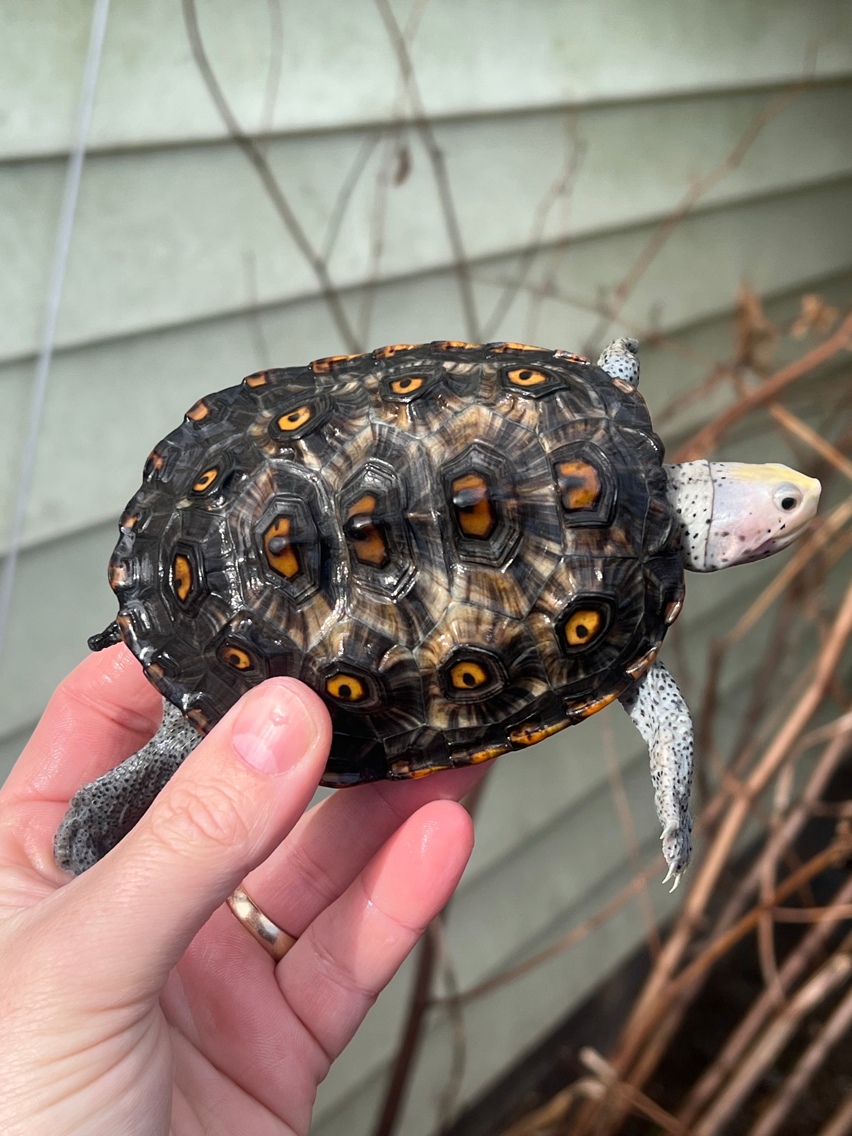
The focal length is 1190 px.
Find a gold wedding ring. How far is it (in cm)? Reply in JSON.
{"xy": [260, 925], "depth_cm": 30.6}
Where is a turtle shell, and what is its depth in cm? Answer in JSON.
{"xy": [406, 551], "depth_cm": 25.1}
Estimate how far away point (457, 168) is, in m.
0.39
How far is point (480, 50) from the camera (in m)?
0.38
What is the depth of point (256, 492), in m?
0.26
